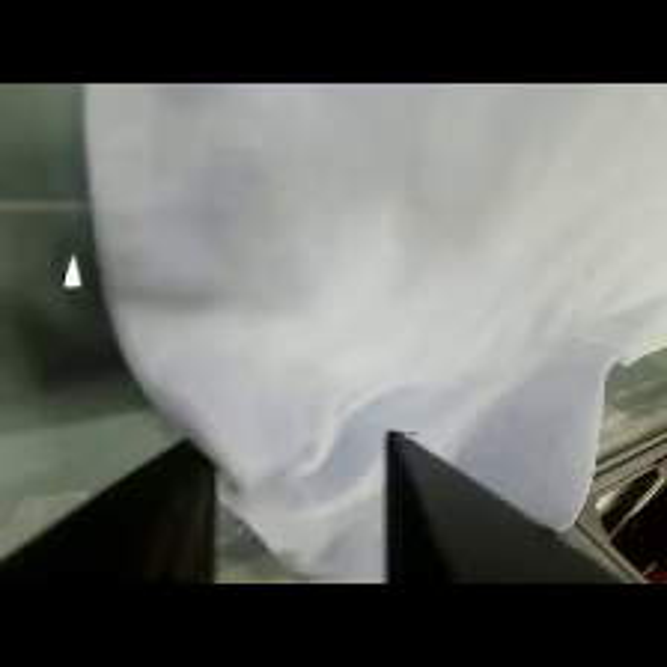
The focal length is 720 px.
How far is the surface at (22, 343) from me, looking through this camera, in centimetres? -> Estimated at 14.2 centimetres.
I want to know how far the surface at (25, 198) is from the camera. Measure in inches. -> Its depth is about 4.8 inches.
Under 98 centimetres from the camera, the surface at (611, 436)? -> yep
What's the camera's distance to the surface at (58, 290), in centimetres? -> 13.9 centimetres from the camera.
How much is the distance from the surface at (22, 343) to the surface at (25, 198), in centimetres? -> They're about 3.3 centimetres apart.
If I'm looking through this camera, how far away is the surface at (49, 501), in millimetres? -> 178 millimetres, roughly.
